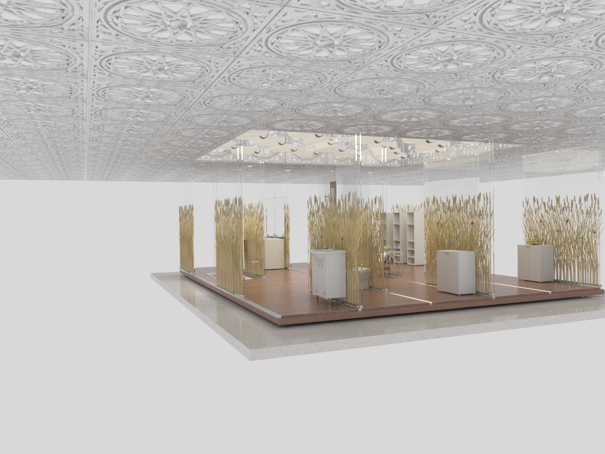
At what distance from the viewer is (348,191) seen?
25.7 feet

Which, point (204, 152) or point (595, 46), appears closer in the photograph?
point (595, 46)

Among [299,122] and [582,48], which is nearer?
[582,48]

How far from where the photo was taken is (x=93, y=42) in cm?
431

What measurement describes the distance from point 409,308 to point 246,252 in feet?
18.8

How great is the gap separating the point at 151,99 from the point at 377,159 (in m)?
4.43

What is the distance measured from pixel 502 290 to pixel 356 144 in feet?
13.2

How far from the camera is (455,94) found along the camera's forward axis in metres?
6.29

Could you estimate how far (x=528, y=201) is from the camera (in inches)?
435

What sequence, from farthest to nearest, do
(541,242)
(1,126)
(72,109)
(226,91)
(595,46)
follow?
(541,242) → (1,126) → (72,109) → (226,91) → (595,46)

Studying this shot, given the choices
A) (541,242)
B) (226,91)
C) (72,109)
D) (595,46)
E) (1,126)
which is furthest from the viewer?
(541,242)

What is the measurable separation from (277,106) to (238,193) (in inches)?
92.2

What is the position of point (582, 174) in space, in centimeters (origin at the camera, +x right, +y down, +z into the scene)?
(526, -99, 984)

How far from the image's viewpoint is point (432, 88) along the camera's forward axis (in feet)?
19.7

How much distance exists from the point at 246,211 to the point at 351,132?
559 centimetres

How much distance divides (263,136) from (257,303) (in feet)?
12.5

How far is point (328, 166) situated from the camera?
8.43 m

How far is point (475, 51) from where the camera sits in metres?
4.71

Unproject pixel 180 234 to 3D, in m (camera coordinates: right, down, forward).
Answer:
(-3.30, 0.20, 14.16)

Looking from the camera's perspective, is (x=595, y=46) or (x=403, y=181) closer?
(x=595, y=46)

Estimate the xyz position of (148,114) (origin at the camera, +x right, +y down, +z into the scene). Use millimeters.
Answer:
(-2154, -1561, 7304)

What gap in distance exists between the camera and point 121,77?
5366 millimetres

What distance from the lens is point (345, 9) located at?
368 centimetres
